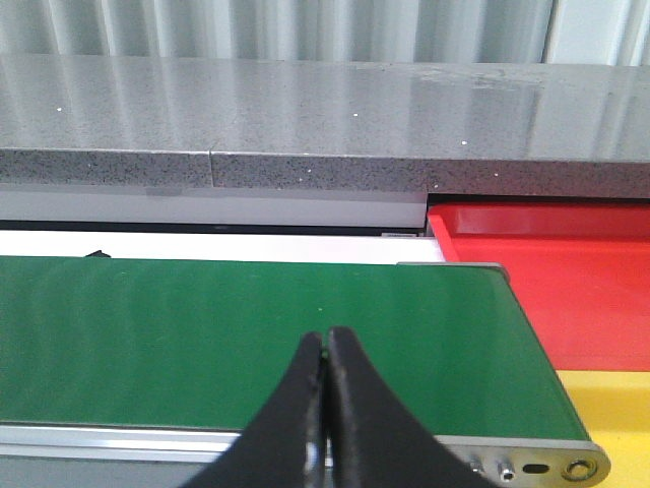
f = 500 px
Operator: Would you say the surface at (431,370) lies more than 20 inches from where the camera is?
Robot: No
Operator: Would you say the surface at (56,55) lies more than 90 inches from where the camera is?
Robot: No
Operator: Would you say the surface at (297,359) lies more than 8.2 inches from where the camera is?
Robot: No
Operator: Would you say the surface at (31,136) lies more than 40 inches from where the camera is?
Robot: No
Operator: Would you say the surface at (18,268) lies more than 7 inches from where the camera is?
Robot: Yes
Operator: Would you say the surface at (427,278) lies more than 6 inches from where the camera is?
Robot: Yes
Operator: Roughly how far is the surface at (56,55) from the surface at (18,268) in the actual scene in inches?
Robot: 31.4 inches
Operator: From the camera, how far is the surface at (332,254) in inches?
Robot: 20.3 inches
